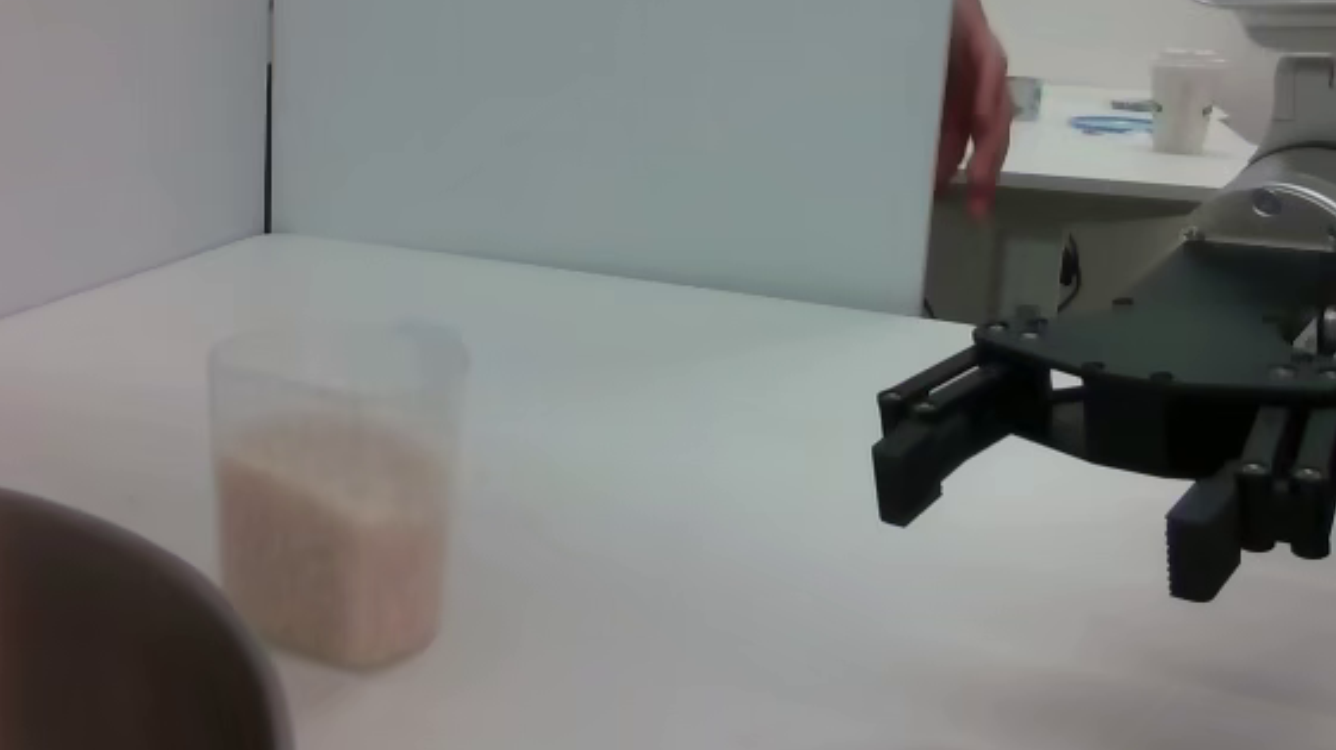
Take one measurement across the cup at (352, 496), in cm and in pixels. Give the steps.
True size ≈ 6.2 cm
Edge pixels: (217, 496), (451, 496)
Apparent size = 451 - 217 = 234 px
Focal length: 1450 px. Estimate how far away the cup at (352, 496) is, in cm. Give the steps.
Depth = focal length × true size / apparent size = 1450 × 6.2 / 234 = 38.4 cm
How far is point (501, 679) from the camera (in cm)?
38.2
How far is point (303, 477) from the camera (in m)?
0.37
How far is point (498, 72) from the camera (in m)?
0.84
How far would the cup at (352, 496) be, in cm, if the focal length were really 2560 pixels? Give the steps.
Depth = focal length × true size / apparent size = 2560 × 6.2 / 234 = 67.8 cm
